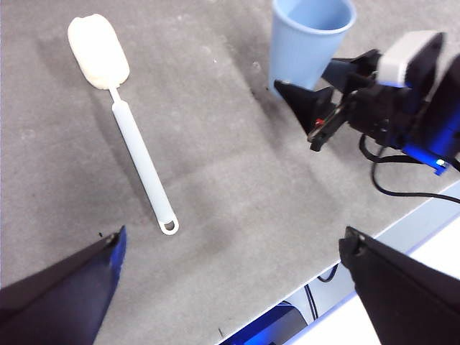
[INFO] the cup brush camera distance: 36.3 centimetres
[INFO] the cup brush side relative to gripper (left/right): left
